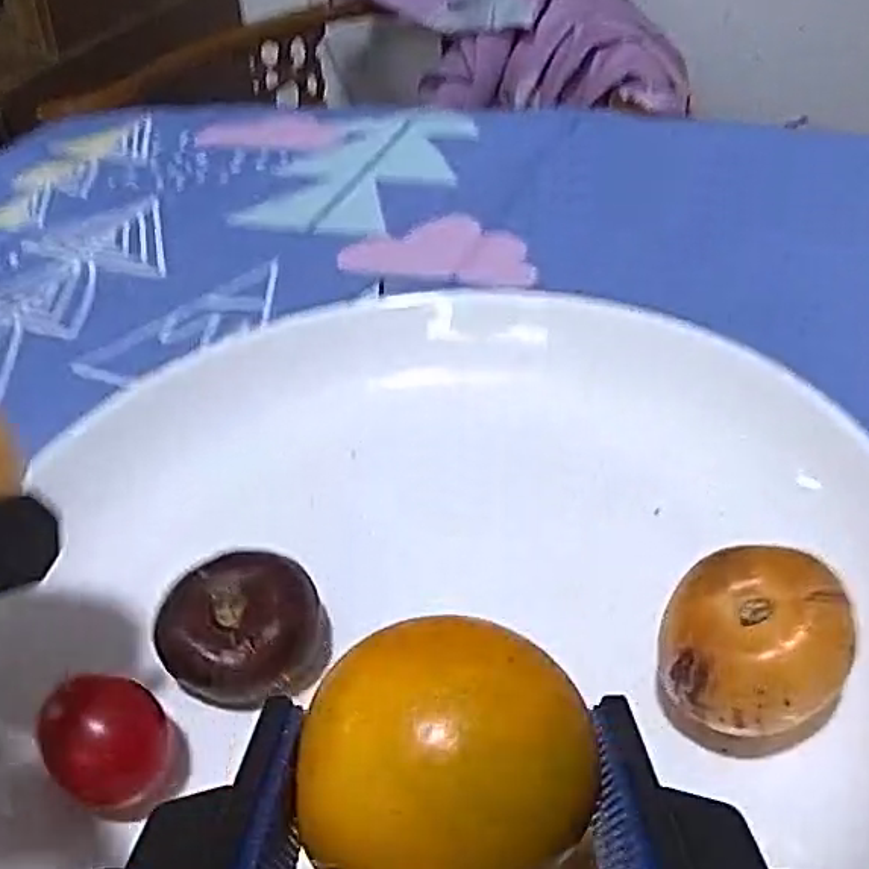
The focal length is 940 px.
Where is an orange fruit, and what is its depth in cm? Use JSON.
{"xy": [446, 766], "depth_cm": 9.9}
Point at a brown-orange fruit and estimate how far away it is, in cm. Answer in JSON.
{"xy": [757, 648], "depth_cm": 18.6}
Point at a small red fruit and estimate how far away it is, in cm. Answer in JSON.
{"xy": [100, 739], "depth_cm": 19.1}
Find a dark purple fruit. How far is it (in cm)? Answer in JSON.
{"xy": [241, 625], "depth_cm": 21.8}
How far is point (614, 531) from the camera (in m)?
0.26
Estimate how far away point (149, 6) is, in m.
1.14
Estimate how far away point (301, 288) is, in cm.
38.4
